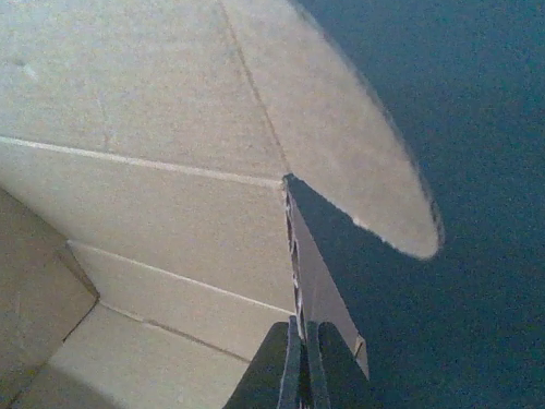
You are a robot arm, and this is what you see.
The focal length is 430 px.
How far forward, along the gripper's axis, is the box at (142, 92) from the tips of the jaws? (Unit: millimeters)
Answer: 25 mm
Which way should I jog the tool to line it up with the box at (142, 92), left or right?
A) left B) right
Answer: A)
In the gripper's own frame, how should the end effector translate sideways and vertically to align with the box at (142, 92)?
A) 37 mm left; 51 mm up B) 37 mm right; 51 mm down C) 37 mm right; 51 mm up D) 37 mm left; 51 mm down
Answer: A)
